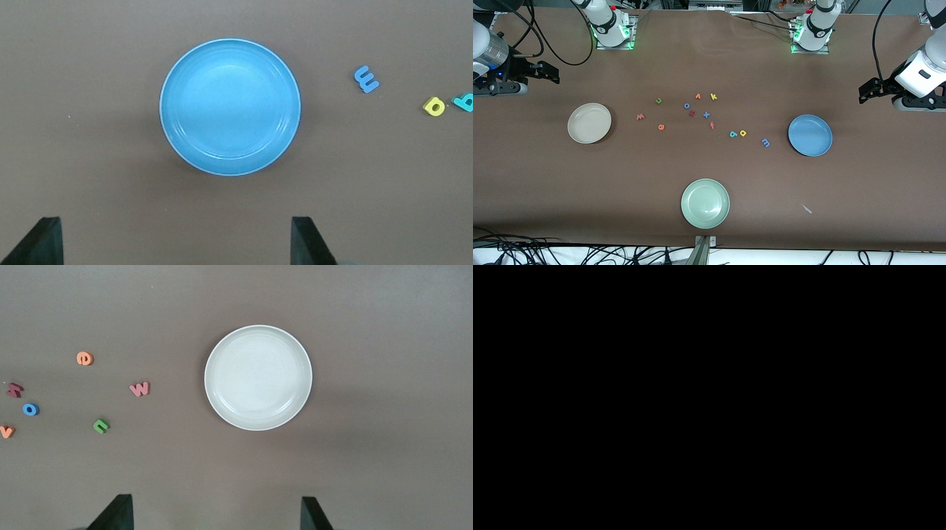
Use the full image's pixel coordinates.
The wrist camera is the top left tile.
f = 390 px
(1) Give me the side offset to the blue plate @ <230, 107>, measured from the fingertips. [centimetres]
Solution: right by 4.9 cm
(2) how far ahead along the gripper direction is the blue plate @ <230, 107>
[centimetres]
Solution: around 40.0 cm
